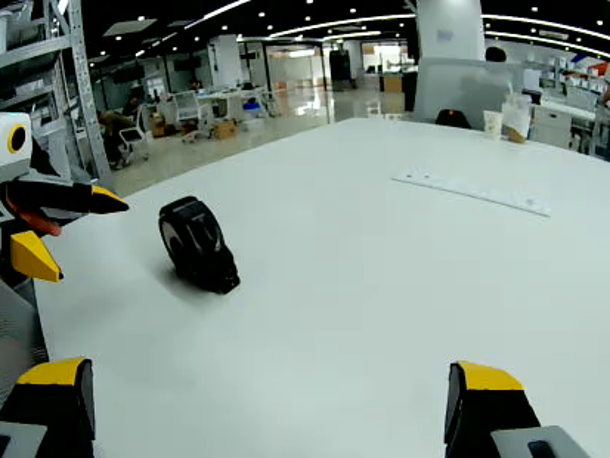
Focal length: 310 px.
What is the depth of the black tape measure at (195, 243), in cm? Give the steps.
Actual span ≈ 10.2 cm
Opposite edges: (176, 202), (218, 291)
Span in pixels = √((218 − 176)² + (291 − 202)²) = 98 px
Distance = focal length × actual span / span in pixels = 310 × 10.2 / 98 = 32.3 cm
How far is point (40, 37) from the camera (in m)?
1.386
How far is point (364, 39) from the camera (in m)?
4.704
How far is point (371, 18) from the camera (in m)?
4.590
